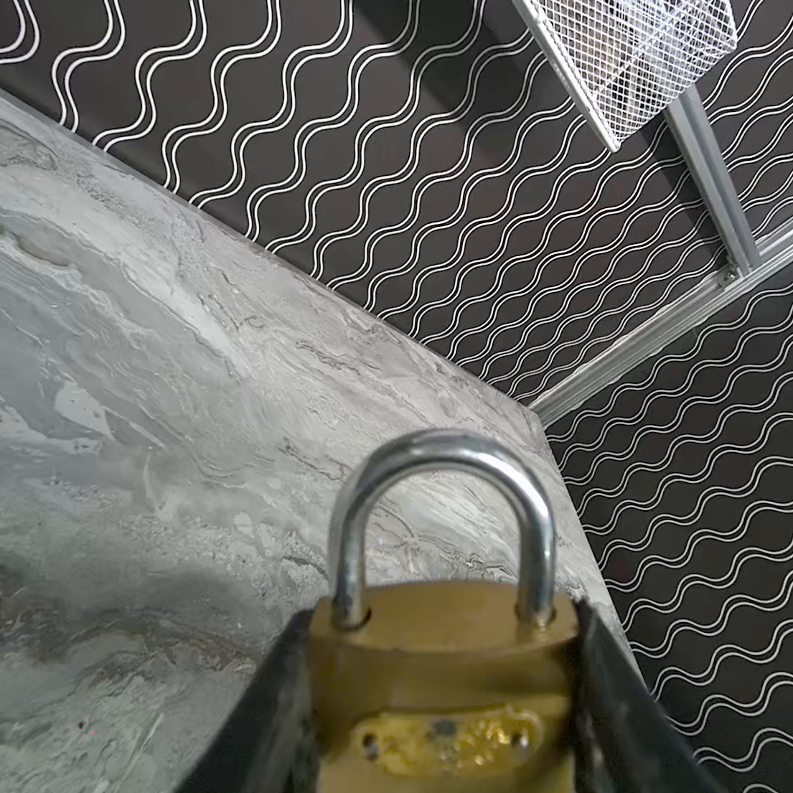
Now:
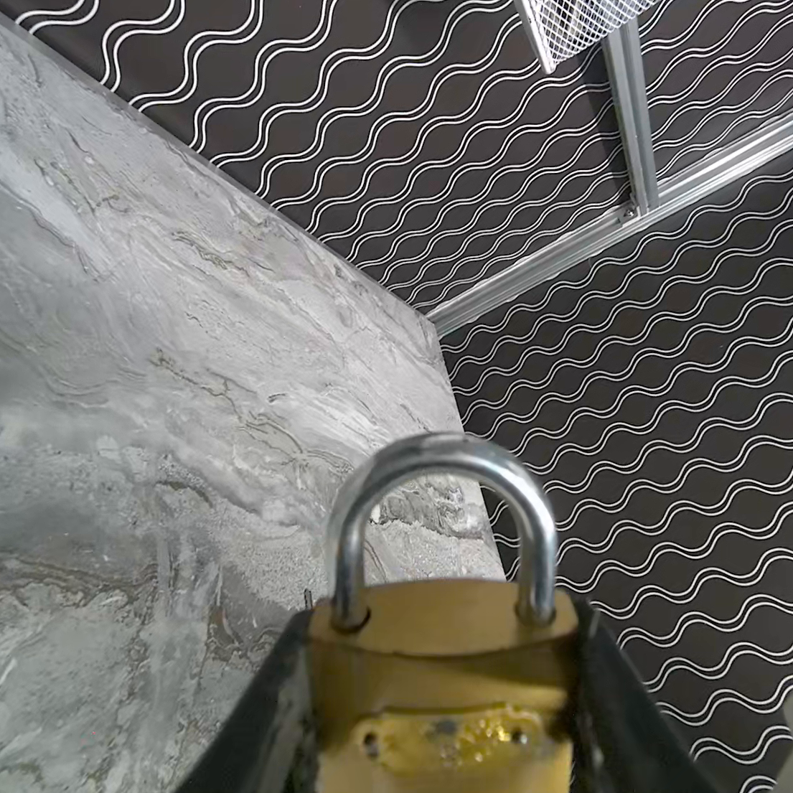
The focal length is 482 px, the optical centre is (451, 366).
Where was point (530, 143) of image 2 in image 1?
[611, 224]
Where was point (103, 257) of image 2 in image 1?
[244, 364]
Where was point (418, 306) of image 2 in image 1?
[519, 397]
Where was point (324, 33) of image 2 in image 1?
[413, 165]
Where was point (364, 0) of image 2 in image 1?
[445, 132]
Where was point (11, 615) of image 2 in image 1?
[162, 671]
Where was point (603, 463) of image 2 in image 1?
[748, 549]
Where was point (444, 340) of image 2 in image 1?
[549, 430]
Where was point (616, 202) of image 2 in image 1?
[714, 268]
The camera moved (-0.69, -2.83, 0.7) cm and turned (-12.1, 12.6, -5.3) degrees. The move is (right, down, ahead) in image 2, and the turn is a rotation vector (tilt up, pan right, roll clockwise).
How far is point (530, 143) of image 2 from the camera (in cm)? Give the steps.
Match in image 1: (611, 224)
Lens distortion: small, but non-square pixels can throw off triangulation
Estimated depth ≈ 61.9 cm
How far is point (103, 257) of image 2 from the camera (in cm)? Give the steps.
Match in image 1: (244, 364)
Lens distortion: small, but non-square pixels can throw off triangulation
Estimated depth ≈ 31.8 cm
